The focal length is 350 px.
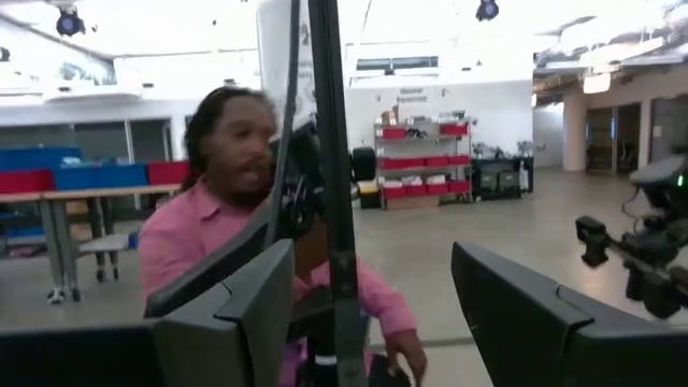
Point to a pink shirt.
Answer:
[177,243]

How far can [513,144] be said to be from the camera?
5.28m

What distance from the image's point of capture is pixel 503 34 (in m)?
5.09

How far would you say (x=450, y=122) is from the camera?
5.15 meters

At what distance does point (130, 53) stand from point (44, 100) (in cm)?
124.6

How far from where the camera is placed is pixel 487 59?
16.829 feet

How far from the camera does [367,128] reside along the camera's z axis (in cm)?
511.7

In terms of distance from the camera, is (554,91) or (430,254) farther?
(554,91)

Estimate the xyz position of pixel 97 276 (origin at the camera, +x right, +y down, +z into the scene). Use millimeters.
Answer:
(-2644, 869, 3662)

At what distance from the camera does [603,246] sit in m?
0.65

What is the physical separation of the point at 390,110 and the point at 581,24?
312.7 cm

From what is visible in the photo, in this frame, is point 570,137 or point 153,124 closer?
point 153,124

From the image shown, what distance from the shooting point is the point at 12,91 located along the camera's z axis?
14.627 ft

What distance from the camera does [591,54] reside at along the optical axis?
5167mm

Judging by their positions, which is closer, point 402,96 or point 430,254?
point 430,254

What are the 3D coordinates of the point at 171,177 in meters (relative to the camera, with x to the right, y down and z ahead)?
(-1.795, -0.178, 3.565)

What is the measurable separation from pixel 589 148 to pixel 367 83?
382.9cm

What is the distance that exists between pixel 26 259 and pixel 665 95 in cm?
911.3
